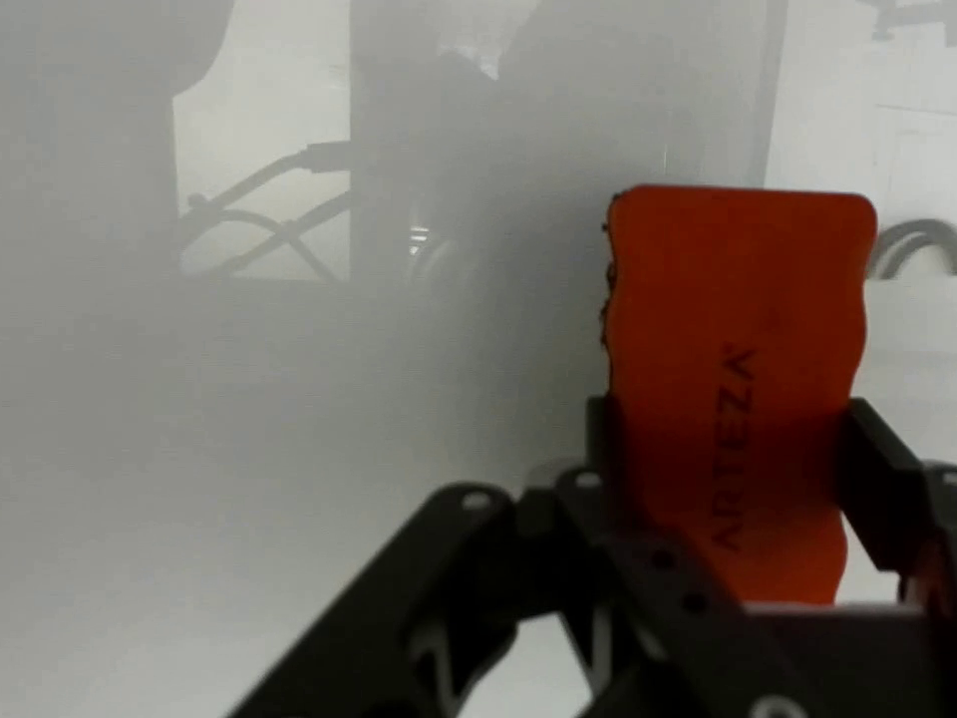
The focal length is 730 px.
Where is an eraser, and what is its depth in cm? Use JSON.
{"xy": [739, 300], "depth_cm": 14.7}
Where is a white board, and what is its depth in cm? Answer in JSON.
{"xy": [246, 450], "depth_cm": 19.8}
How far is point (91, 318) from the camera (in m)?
0.18
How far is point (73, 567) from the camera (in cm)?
20.1
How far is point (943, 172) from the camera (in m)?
0.20
